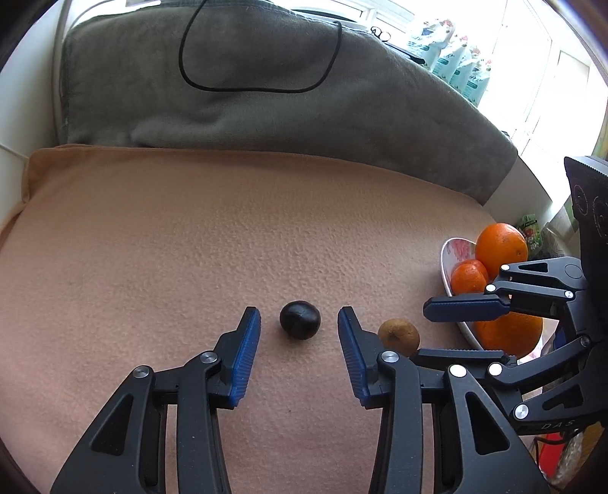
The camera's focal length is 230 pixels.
Suppose the planner mirrors the frame horizontally. Which side, right or left, holds the peach cloth at (x=152, y=247)? Answer in JSON.
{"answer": "right"}
If the peach cloth at (x=152, y=247) were pushed directly away from the centre of the photo, which way would it move in the image, left or right? Answer in JSON.
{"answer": "left"}
